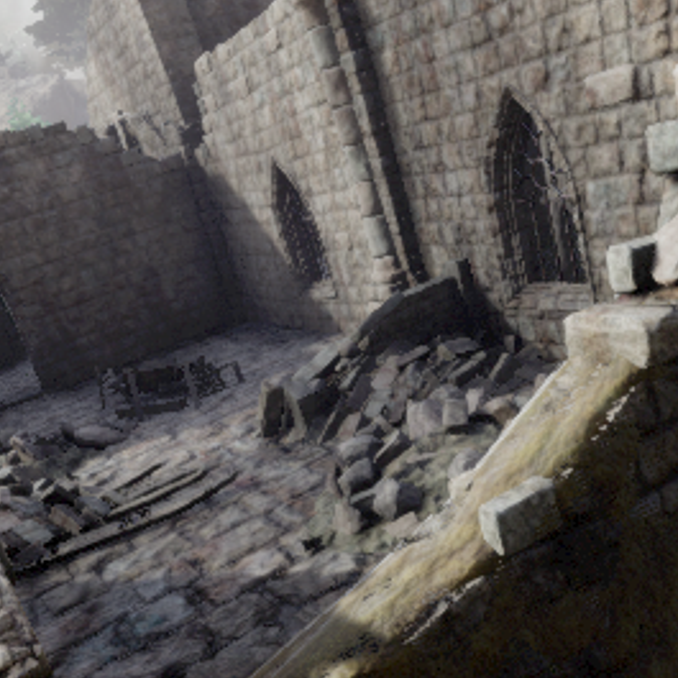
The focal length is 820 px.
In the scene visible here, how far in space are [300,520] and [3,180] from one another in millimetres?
15691

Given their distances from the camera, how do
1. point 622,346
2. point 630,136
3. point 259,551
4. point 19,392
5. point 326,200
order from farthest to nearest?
point 19,392 > point 326,200 > point 630,136 > point 259,551 > point 622,346

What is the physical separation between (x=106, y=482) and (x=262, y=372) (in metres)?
5.27

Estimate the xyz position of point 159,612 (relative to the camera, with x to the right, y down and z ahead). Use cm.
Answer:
(-197, 305, 884)

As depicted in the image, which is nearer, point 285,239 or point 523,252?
point 523,252

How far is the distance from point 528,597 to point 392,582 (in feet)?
3.11

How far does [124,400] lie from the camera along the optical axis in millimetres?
19736

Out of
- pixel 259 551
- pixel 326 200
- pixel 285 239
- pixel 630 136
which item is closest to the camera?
pixel 259 551

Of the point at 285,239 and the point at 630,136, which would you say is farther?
the point at 285,239

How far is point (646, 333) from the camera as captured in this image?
5.68m

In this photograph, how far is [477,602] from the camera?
518cm

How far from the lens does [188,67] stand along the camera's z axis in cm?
2393

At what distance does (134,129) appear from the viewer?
2752 cm

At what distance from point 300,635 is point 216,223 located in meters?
20.2

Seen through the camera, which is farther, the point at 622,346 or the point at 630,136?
the point at 630,136

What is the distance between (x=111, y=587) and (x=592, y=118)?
338 inches

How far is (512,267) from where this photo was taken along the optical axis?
13638 mm

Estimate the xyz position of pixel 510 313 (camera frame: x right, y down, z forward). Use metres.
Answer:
(2.93, -0.38, 13.93)

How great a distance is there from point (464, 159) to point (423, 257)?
2538 millimetres

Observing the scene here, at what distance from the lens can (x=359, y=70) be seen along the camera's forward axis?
14.9m

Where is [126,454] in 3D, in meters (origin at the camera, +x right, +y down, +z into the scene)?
(-3.91, 2.20, 15.25)

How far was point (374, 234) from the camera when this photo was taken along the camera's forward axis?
52.3 ft

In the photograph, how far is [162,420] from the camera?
16862mm
